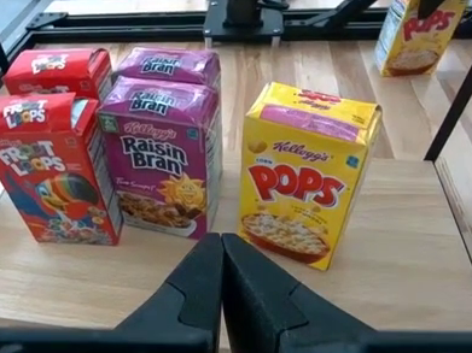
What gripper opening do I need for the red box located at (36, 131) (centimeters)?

About 7.8 centimetres.

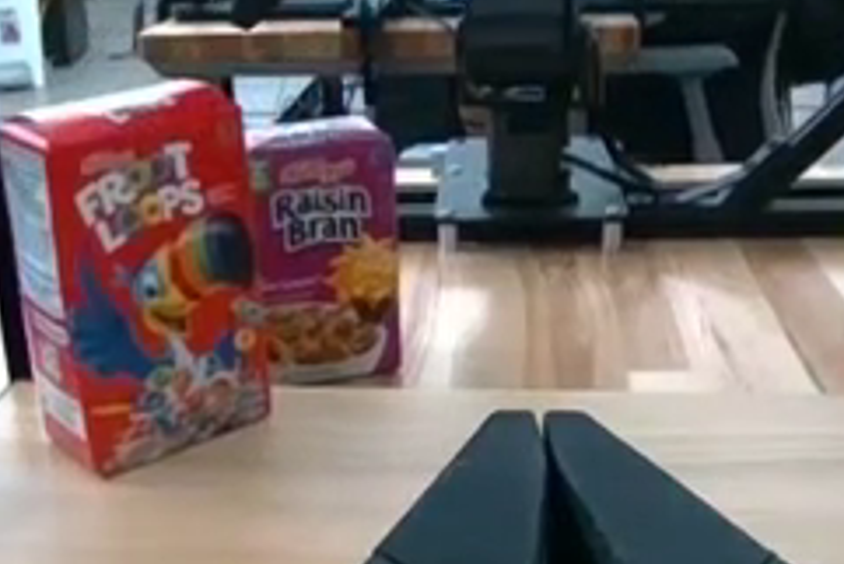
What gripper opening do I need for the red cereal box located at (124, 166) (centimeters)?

About 8.0 centimetres.

